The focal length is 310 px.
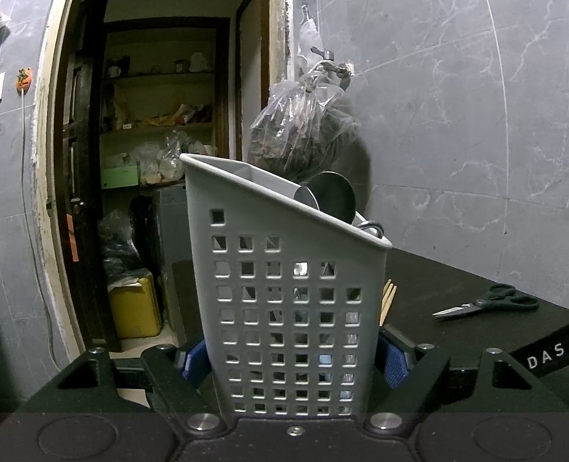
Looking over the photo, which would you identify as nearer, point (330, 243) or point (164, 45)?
point (330, 243)

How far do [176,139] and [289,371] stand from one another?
6.920 ft

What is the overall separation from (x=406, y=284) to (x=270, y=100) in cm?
48.3

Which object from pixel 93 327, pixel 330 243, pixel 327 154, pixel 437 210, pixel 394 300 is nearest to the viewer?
pixel 330 243

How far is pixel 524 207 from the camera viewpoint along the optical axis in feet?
1.249

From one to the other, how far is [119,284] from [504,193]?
1.722 m

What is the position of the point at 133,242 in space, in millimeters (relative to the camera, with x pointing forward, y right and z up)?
(1666, -880, -52)

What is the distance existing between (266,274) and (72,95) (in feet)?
5.718

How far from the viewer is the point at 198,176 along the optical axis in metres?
0.095

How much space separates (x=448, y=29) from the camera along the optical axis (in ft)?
1.483

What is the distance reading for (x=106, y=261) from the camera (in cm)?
152.6

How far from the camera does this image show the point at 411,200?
0.629 metres

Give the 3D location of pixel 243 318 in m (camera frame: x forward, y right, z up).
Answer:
(0.104, -0.014, -0.030)

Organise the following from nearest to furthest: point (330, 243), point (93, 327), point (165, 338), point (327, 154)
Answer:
point (330, 243) → point (327, 154) → point (93, 327) → point (165, 338)

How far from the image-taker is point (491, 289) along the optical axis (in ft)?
1.274

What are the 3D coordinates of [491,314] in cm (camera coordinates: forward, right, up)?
(32.4, 26.4, -10.2)

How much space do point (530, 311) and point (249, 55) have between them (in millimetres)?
1806

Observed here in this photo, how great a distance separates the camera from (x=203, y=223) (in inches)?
3.96

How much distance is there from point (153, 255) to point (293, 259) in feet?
5.807

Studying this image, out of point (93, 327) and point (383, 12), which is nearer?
point (383, 12)

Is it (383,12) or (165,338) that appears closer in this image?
(383,12)

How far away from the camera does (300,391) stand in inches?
4.32

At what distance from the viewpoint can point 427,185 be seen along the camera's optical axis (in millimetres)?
582
